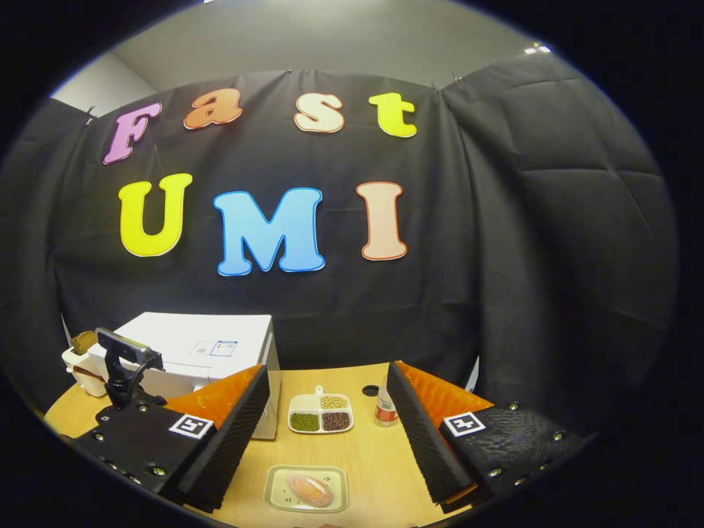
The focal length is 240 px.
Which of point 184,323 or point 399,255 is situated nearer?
point 184,323

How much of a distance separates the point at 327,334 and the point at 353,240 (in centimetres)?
36.9

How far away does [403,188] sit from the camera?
2.583 ft

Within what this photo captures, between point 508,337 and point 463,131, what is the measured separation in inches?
35.01

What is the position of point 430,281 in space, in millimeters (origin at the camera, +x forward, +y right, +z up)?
(836, 295, -74)

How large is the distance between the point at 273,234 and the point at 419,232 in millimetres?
501

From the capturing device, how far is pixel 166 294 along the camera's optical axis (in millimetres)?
604

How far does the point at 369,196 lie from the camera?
75.8 centimetres

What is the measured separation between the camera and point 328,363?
0.77 meters

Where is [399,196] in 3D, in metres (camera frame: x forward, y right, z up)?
(0.786, 0.171, 0.270)

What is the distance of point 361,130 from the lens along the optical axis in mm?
734

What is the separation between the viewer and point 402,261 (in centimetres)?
80.6

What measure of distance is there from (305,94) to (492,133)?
719 mm

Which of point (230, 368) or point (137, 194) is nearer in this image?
point (230, 368)

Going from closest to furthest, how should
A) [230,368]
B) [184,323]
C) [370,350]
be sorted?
[230,368]
[184,323]
[370,350]

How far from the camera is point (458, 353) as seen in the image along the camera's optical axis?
857mm

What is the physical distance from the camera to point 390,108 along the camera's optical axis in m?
0.76

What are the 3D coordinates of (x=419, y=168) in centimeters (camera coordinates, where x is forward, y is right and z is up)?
(79.1, 26.0, 40.5)

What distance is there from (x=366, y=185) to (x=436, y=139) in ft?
1.36

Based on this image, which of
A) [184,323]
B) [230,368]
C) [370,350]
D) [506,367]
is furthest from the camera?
[370,350]

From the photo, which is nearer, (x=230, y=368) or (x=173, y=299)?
(x=230, y=368)

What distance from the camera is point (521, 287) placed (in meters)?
0.59

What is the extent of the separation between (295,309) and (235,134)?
72.5 centimetres
